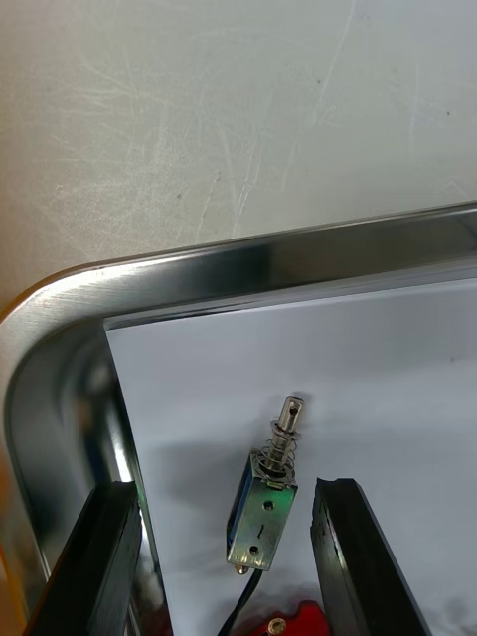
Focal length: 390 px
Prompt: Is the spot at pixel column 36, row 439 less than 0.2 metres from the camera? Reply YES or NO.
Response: YES

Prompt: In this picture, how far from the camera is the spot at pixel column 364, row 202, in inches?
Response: 4.4

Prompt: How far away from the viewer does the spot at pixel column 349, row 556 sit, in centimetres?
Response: 7.6

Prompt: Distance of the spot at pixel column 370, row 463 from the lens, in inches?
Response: 4.9

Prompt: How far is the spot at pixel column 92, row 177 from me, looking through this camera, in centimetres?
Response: 10.8

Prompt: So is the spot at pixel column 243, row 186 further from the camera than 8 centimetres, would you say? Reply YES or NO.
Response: YES

